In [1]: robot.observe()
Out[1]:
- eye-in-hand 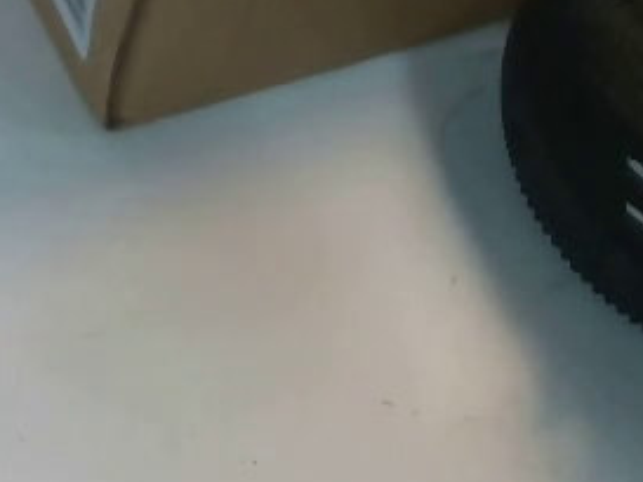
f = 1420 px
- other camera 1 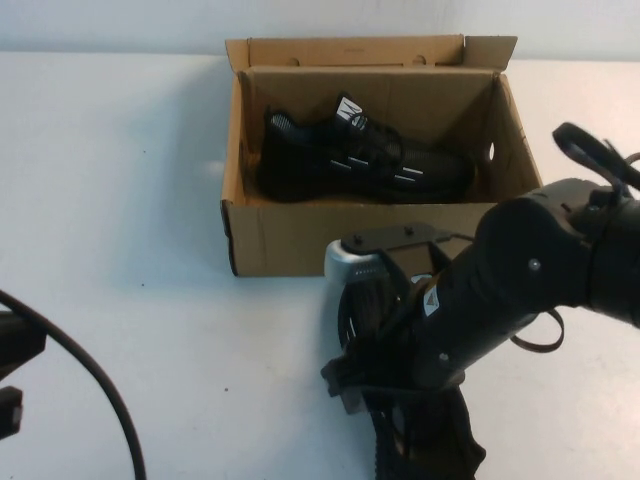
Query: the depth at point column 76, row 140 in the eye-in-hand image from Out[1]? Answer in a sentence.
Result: The camera is 43.1 cm from point column 76, row 140 in the eye-in-hand image from Out[1].
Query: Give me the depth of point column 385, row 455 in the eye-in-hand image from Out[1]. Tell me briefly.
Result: About 40.3 cm from the camera.
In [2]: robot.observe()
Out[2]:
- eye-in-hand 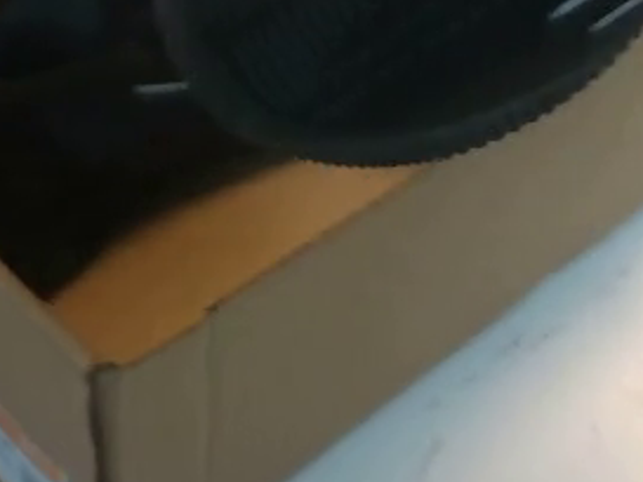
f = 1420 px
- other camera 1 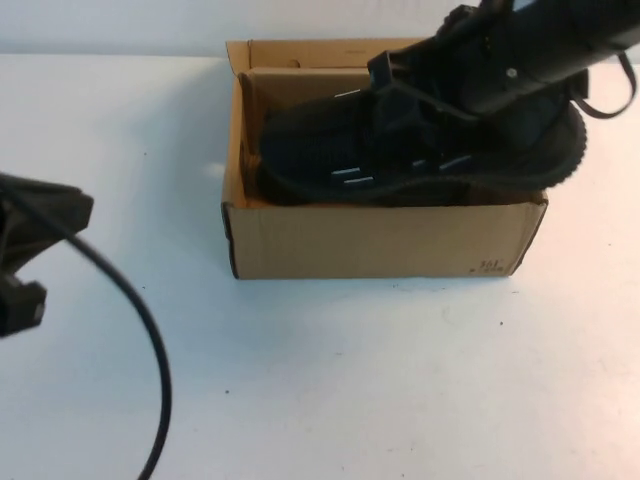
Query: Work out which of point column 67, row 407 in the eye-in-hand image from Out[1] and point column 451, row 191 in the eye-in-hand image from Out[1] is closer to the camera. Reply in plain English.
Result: Point column 67, row 407 in the eye-in-hand image from Out[1], by the look of it.
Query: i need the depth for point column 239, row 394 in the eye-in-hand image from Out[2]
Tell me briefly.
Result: Somewhere near 39.7 cm.
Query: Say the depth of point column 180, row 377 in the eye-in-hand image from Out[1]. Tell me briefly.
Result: 39.8 cm or so.
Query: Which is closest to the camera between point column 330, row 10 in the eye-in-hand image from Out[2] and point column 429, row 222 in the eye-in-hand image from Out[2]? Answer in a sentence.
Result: The closer one is point column 330, row 10 in the eye-in-hand image from Out[2].
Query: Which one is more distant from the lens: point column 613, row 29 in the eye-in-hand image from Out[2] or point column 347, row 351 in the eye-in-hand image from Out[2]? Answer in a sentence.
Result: Point column 347, row 351 in the eye-in-hand image from Out[2] is further away.
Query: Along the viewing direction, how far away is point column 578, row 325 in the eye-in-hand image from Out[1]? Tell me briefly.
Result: About 44.5 cm from the camera.
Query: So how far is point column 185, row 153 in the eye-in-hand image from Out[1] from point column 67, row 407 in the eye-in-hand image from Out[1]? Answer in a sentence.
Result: That's roughly 9.5 cm.
